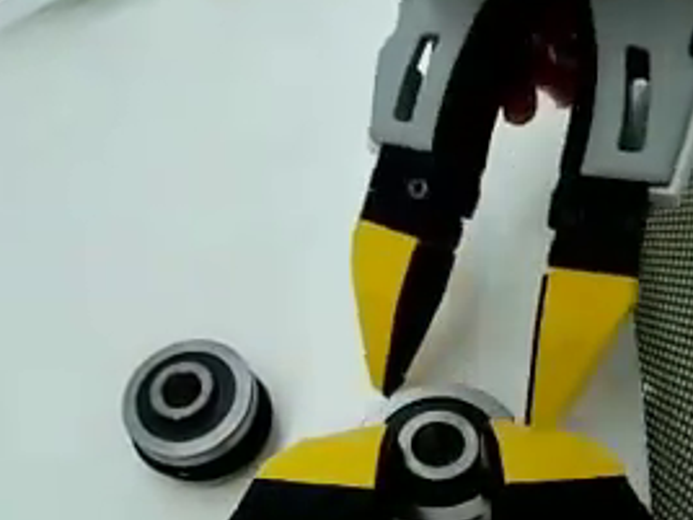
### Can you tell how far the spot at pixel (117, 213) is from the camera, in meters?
0.254

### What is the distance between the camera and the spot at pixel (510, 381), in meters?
0.159

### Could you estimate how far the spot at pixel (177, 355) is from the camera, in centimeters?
15.9

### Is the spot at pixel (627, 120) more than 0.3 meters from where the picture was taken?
no

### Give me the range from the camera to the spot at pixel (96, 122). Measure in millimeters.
338

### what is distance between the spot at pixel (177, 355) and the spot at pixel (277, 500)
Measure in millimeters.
83

